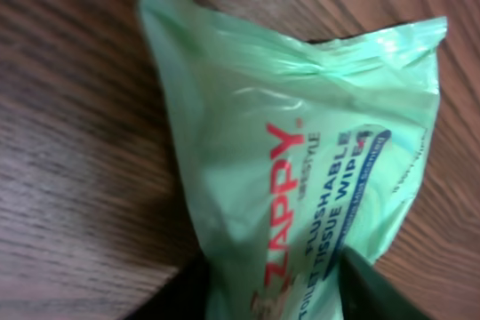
The TCP must translate sideways to align with the green packet, by 7 mm right.
In the wrist camera frame, the gripper points at the green packet by going up.
